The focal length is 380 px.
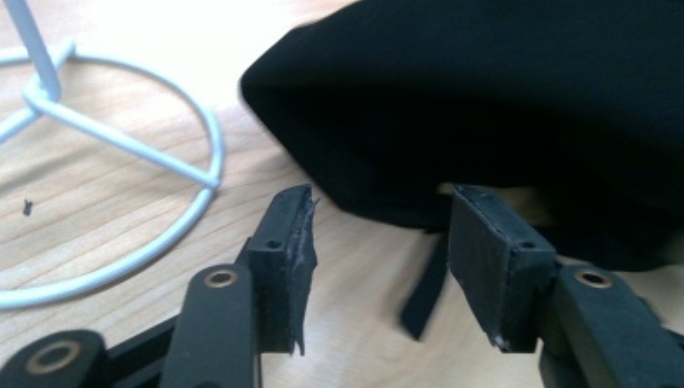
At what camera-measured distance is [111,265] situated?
133 mm

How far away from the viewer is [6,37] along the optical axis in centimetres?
18.8

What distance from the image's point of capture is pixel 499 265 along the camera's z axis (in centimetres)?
7.5

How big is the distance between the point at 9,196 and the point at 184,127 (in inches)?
2.86

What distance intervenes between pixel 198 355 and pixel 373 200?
136mm

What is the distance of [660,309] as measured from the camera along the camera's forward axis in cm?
18.4

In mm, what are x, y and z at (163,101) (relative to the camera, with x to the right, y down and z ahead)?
(-90, -47, 188)

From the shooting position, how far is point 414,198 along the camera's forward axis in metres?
0.188

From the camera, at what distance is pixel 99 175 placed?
0.156 metres

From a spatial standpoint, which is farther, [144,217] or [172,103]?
[172,103]

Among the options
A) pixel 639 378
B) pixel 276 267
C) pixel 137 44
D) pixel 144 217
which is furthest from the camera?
pixel 137 44

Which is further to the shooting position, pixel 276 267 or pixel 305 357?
pixel 305 357

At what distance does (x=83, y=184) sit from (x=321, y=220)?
9.9 cm

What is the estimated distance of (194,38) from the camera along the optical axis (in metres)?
0.223

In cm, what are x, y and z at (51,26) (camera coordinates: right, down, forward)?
(-15.7, -9.0, 20.0)

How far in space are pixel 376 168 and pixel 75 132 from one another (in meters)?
0.139

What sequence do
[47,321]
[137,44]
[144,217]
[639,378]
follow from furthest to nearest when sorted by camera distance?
[137,44]
[144,217]
[47,321]
[639,378]

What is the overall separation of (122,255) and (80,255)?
14 millimetres

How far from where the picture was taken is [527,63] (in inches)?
4.12

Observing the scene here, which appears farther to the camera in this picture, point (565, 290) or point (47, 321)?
point (47, 321)

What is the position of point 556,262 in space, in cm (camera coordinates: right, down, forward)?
(4.1, 1.3, 7.1)

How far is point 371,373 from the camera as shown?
0.447ft

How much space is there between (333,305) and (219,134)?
9.7 centimetres
